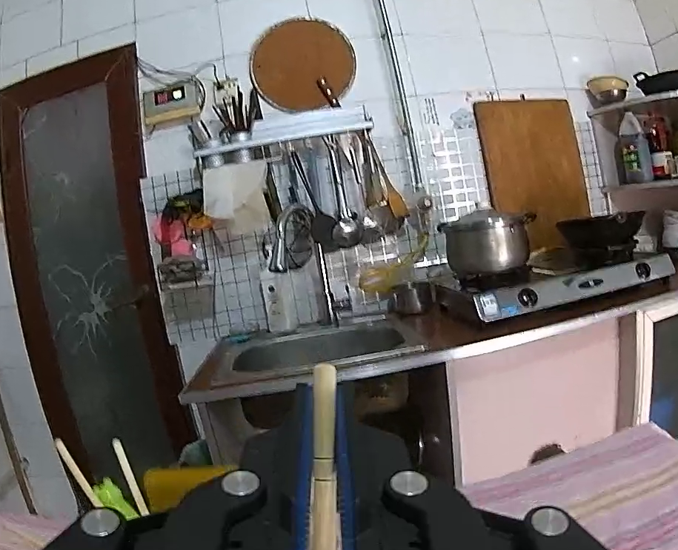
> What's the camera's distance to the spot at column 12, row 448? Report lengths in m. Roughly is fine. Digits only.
1.5
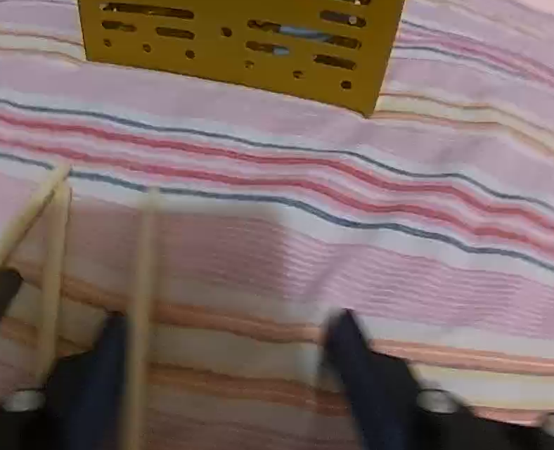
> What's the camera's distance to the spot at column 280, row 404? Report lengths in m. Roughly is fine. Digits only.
0.1
